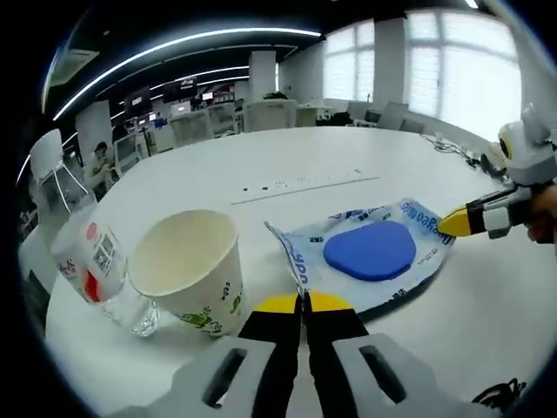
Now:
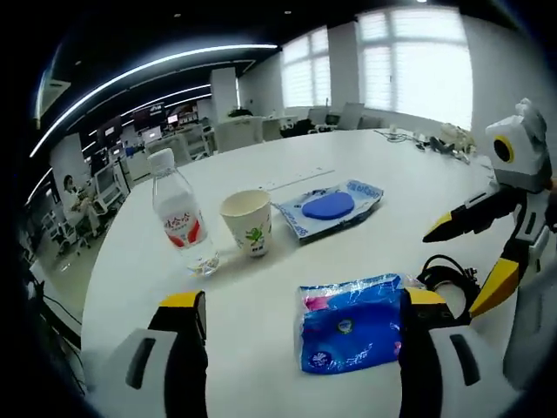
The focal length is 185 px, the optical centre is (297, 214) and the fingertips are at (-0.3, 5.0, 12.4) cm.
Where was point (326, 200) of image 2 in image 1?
[368, 236]
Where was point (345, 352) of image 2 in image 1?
out of view
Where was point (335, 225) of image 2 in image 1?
[386, 302]
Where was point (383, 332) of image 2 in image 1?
out of view
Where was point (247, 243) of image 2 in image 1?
[189, 324]
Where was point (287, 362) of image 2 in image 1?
out of view
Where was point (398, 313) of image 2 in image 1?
out of view
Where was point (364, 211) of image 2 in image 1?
[433, 271]
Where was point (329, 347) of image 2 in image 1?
out of view
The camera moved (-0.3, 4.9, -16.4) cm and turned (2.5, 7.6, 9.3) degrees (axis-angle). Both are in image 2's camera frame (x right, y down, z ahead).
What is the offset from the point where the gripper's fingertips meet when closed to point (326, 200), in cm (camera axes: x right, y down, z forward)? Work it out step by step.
Match in image 1: (368, 236)
Lens distortion: small
Corrected for the turn = (368, 236) rotated by (-2.5, -7.6, -9.3) degrees = (345, 234)
Parallax in y = 234 − 200 = 34 px
Pixels from centre = 234 − 214 = 20 px
Depth = (focal length × move down − pixels from centre × move ahead) ÷ parallax = (185 × 4.9 − 20 × (-16.4)) ÷ 34 = (906.5 − (-328)) ÷ 34 = 1234.5 ÷ 34 = 36.3 cm
Right of the camera = (x − centre x) × depth ÷ focal length = (326 − 297) × 36.3 ÷ 185 = 5.7 cm
Down from the camera = (y − centre y) × depth ÷ focal length = (200 − 214) × 36.3 ÷ 185 = -2.7 cm
From the fingertips = (right, down, depth) − fingertips = (5.7, -2.7, 36.3) − (-0.3, 5.0, 12.4) = (6.0, -7.7, 23.9) cm
Is that point where the fingertips would close? no
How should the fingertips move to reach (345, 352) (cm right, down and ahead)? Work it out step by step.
Match in image 1: out of view, so can't triangulate
Depth by eye ≈ 13.7 cm
Right of the camera ≈ 4.6 cm
Down from the camera ≈ 13.2 cm
From the fingertips = (right, down, depth) − fingertips = (4.6, 13.2, 13.7) − (-0.3, 5.0, 12.4) = (4.9, 8.2, 1.3) cm
Is that point where the fingertips would close? no
